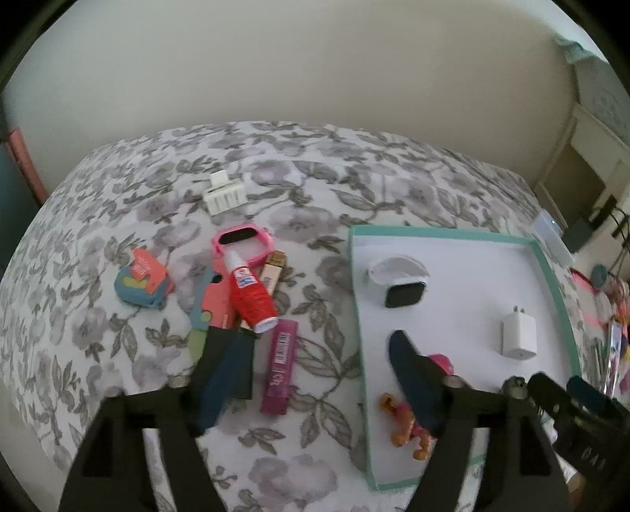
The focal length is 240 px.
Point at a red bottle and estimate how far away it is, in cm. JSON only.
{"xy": [250, 297], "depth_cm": 17.8}
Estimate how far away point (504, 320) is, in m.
0.200
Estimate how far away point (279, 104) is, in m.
0.422
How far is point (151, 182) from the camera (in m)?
0.326
